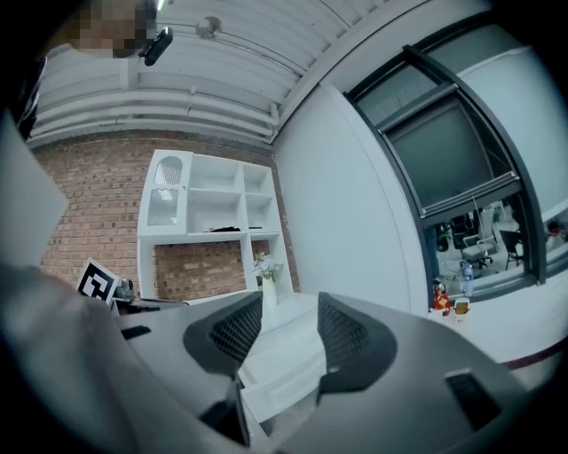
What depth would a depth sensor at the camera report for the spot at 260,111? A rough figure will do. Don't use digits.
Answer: one hundred forty-five centimetres
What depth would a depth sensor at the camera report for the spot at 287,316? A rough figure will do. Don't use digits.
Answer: fifty-eight centimetres
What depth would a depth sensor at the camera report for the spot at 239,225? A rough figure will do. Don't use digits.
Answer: one hundred five centimetres
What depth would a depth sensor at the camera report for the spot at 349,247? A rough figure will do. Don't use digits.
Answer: ninety-three centimetres
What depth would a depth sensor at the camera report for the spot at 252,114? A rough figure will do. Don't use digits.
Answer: one hundred seventeen centimetres
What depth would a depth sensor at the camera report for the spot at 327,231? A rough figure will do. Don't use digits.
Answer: one hundred nine centimetres
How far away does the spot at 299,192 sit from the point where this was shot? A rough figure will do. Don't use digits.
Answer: one hundred thirty-eight centimetres
